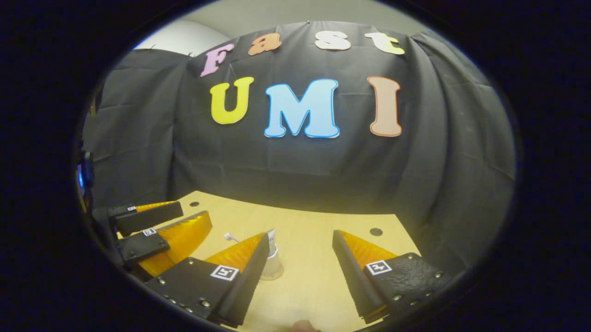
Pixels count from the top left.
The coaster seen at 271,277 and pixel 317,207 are 17.5in apart.
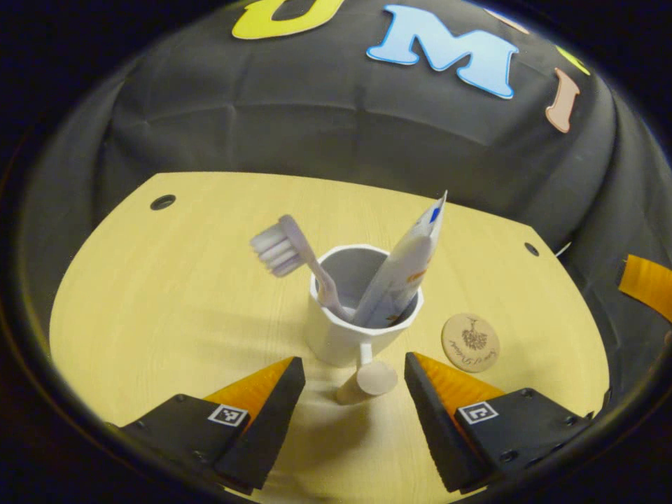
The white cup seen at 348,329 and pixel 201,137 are 24.5in apart.
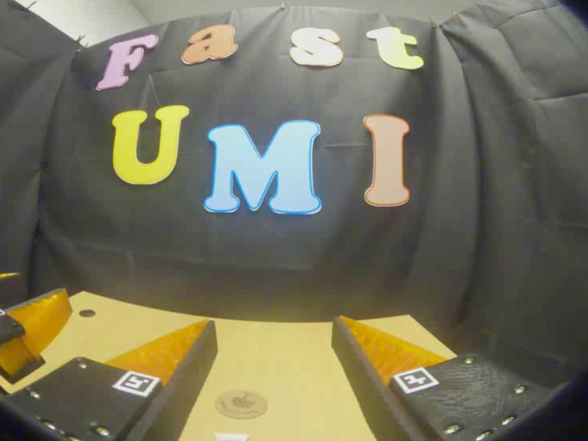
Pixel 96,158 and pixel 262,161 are 25.3in apart.
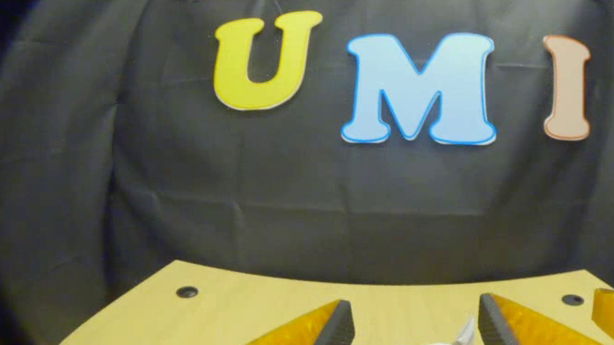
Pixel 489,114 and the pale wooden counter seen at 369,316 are 21.2in apart.
